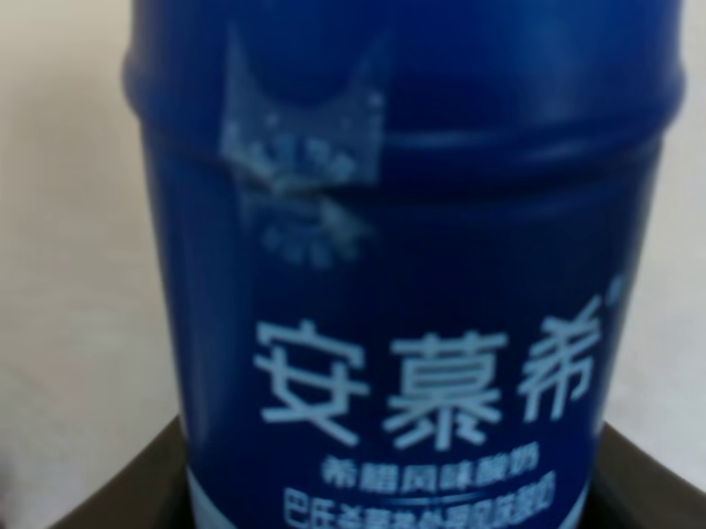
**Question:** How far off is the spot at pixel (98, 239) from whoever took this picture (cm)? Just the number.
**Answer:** 21.0

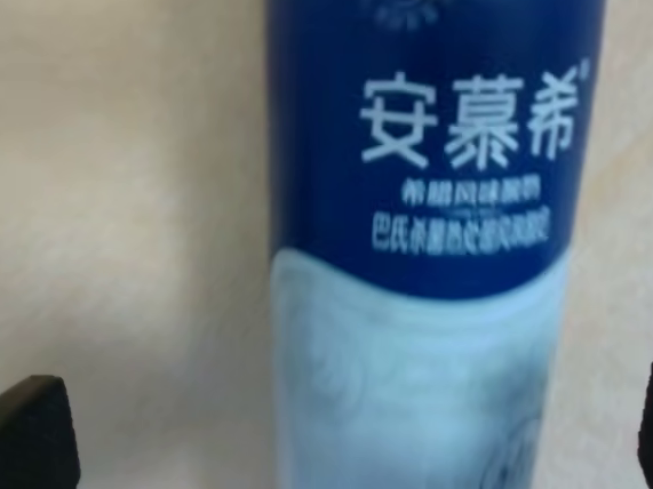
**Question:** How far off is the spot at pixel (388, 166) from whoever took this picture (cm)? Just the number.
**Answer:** 8.6

